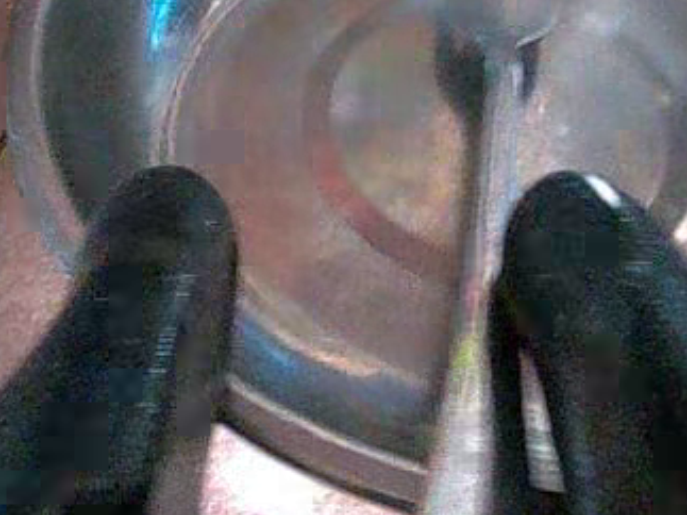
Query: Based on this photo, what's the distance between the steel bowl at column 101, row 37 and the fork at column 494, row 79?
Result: 83 millimeters
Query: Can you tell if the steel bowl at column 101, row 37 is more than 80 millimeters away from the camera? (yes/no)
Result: yes
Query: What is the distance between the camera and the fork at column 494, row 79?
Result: 184 millimeters
